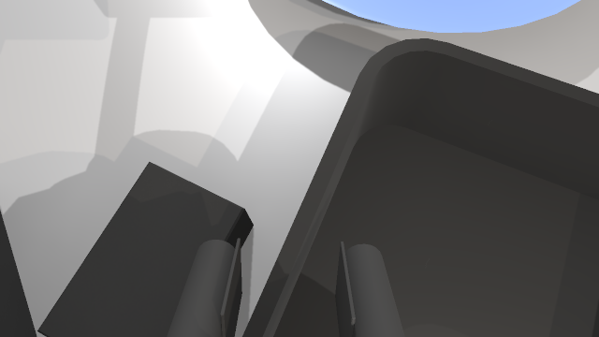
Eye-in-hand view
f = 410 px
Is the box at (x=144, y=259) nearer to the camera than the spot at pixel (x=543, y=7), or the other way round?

box at (x=144, y=259)

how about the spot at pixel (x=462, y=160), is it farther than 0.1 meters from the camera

yes

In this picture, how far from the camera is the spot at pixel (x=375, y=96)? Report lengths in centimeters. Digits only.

16.1

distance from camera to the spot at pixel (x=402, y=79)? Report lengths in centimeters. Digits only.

15.7

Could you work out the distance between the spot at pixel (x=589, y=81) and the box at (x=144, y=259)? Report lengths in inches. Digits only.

8.7

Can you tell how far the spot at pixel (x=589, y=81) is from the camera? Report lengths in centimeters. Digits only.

20.5

